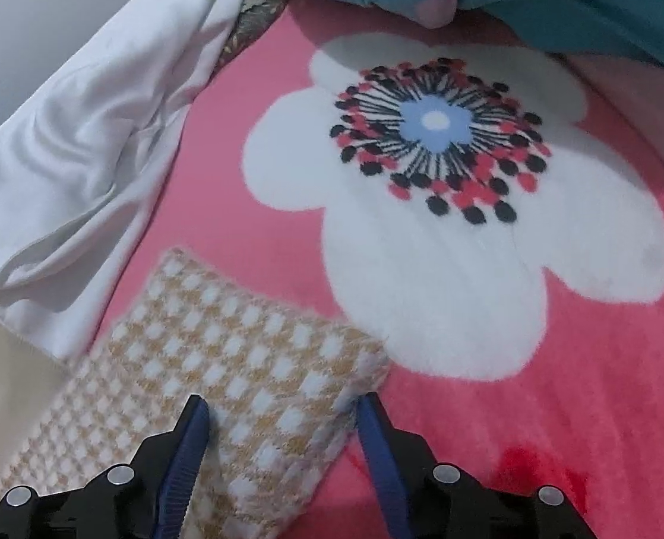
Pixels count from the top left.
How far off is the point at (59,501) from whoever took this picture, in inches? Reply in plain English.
Close to 2.1 inches.
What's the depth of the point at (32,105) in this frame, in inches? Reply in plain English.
Close to 8.1 inches.
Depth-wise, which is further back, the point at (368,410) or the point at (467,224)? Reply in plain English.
Probably the point at (467,224).
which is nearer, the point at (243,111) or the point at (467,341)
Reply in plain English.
The point at (467,341) is closest.
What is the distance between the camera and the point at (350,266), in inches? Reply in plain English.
Maybe 5.5 inches.
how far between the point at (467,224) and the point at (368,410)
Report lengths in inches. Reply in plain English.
Best guess: 3.1 inches.
